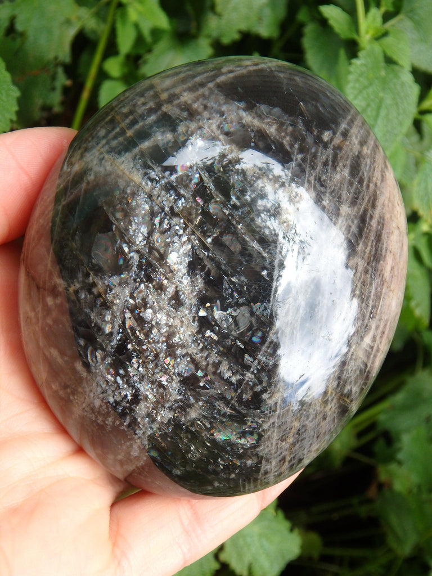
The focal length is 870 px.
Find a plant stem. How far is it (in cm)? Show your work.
Pixel: (368, 415)
Edges: (346, 427), (389, 399)
Apparent size = sqrt((389 - 346)^2 + (427 - 399)^2) = 51 px
Physical size: about 2.0 cm
Depth = focal length * physical size / apparent size = 870 * 2.0 / 51 = 34.1 cm
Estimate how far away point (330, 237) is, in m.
0.218
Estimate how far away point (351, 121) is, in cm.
23.2
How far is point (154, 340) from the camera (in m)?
0.216
